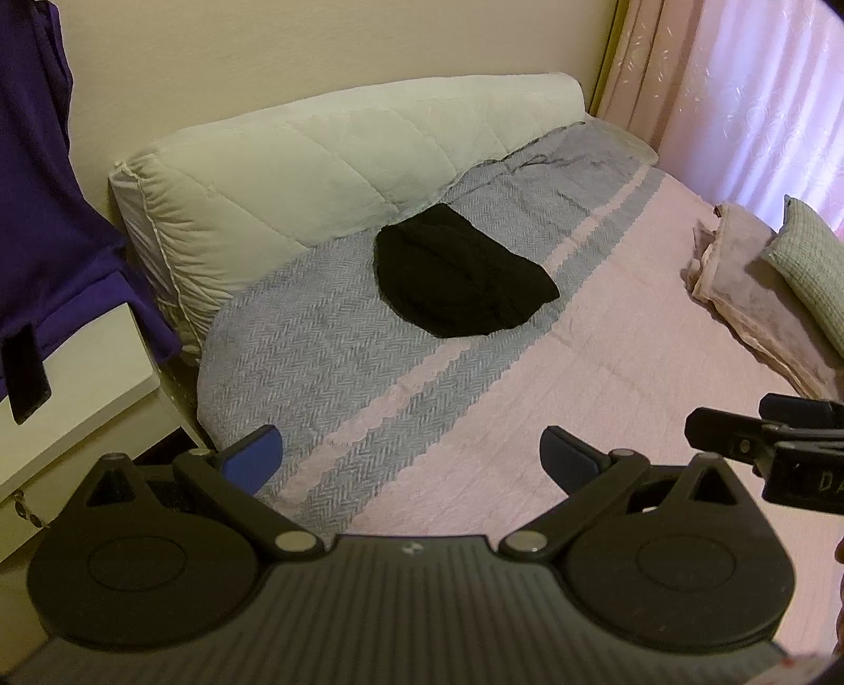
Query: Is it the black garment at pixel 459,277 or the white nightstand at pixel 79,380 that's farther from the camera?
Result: Probably the black garment.
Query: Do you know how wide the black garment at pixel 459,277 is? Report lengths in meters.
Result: 0.28m
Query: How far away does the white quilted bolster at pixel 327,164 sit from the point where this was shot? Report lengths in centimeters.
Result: Depth: 58cm.
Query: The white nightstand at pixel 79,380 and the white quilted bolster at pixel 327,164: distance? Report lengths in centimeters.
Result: approx 48cm
